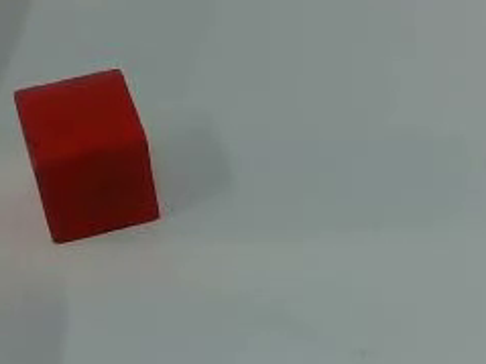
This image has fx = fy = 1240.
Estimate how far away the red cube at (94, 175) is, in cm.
52.8
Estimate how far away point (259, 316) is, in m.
0.513
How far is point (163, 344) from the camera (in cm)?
50.6
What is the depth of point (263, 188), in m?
0.562
